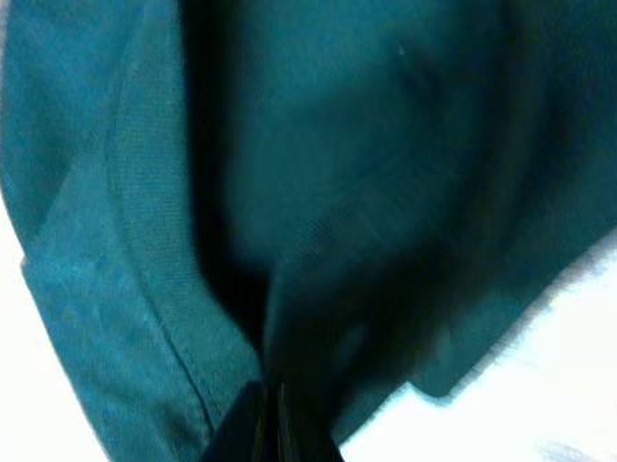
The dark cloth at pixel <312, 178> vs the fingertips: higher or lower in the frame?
higher

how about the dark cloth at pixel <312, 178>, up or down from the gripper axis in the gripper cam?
up

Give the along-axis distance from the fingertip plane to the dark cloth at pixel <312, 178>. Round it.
4 in

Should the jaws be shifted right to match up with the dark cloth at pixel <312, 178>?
yes

